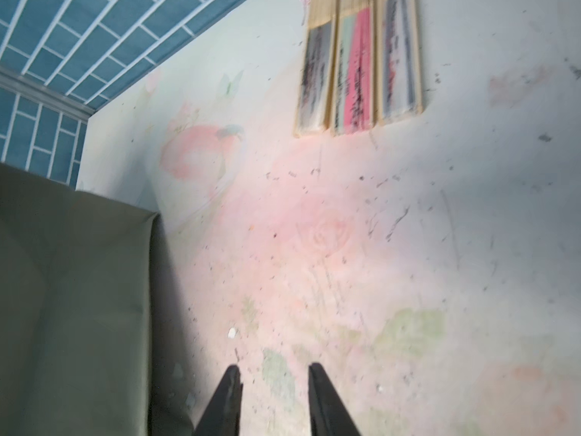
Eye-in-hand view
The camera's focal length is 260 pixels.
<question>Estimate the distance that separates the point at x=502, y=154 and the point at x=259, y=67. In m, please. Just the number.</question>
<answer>0.265</answer>
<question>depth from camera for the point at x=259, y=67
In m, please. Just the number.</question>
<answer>0.324</answer>
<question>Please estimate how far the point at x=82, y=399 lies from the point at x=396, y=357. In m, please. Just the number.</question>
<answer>0.267</answer>
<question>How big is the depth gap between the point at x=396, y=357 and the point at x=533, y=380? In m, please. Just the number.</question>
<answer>0.034</answer>
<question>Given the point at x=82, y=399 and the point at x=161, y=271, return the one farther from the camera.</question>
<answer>point at x=161, y=271</answer>
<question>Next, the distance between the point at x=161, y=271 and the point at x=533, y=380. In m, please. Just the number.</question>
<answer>0.373</answer>
